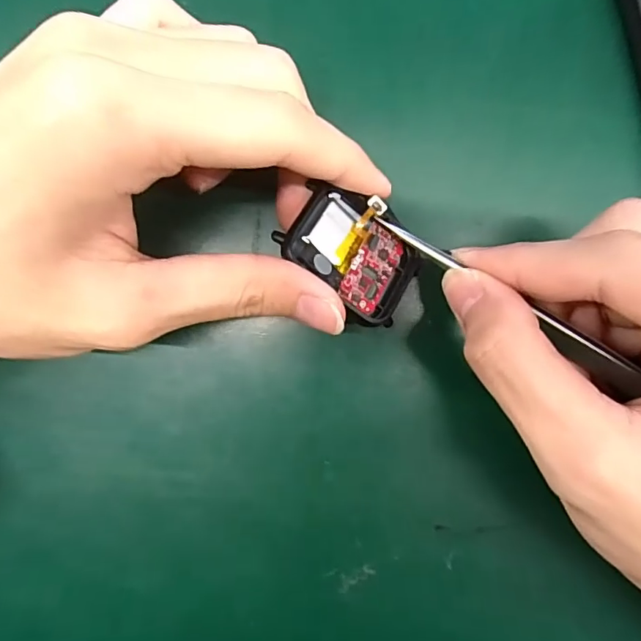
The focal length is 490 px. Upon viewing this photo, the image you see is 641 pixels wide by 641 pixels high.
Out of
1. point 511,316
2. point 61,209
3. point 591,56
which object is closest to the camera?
point 61,209

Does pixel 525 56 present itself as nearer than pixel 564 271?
No

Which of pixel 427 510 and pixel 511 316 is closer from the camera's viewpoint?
pixel 511 316

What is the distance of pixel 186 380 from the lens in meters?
0.176

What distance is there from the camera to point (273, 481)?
0.177m

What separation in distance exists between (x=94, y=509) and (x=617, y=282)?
18.2cm

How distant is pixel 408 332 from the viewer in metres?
0.184

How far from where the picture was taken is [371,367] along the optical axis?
0.596 feet

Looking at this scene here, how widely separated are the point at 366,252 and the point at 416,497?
9.2cm

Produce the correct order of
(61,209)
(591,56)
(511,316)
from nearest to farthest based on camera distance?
(61,209) < (511,316) < (591,56)

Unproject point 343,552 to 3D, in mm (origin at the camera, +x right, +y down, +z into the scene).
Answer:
(9, 85, 180)

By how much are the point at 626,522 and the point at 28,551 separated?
0.195 metres

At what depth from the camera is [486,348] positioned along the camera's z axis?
135 millimetres

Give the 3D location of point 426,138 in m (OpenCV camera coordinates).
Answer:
(0.038, -0.066, 0.180)

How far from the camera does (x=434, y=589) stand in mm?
182

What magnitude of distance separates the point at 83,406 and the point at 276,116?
12.3cm

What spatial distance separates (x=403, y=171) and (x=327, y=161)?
48 mm

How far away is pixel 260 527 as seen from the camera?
178 millimetres

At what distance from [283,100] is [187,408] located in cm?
10.8

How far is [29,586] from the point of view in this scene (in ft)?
0.590

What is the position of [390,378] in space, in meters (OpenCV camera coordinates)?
(0.026, 0.021, 0.182)

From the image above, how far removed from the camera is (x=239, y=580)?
180 millimetres
